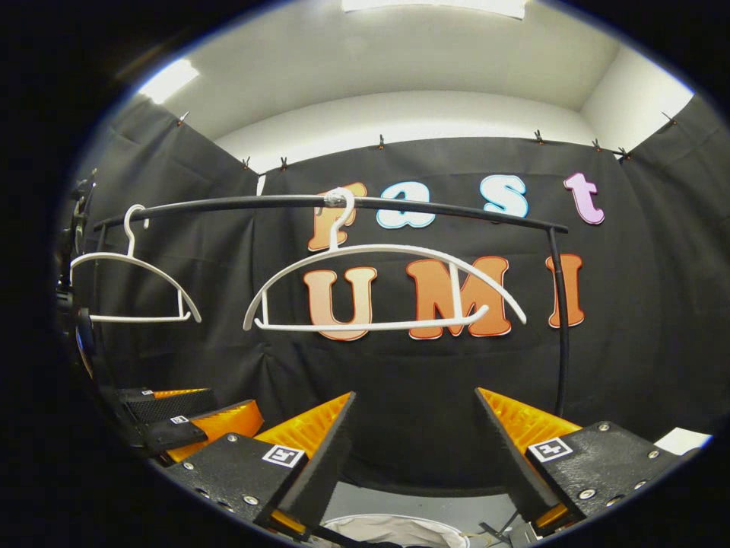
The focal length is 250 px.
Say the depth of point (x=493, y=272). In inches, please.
31
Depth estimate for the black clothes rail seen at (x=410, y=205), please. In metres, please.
0.33
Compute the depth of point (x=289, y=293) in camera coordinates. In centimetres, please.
106
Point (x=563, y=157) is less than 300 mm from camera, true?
No
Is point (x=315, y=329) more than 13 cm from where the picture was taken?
Yes
